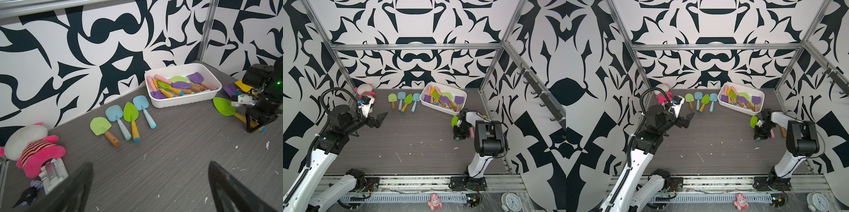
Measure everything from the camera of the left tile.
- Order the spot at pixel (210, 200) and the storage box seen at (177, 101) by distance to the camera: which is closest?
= spot at pixel (210, 200)
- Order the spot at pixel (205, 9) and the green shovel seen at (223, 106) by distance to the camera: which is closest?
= green shovel seen at (223, 106)
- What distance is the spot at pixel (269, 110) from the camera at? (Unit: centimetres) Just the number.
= 37.2
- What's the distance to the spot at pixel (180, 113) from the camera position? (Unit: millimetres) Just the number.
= 541
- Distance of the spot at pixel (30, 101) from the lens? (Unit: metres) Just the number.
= 0.479
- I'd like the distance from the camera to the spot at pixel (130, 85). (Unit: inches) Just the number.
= 27.1
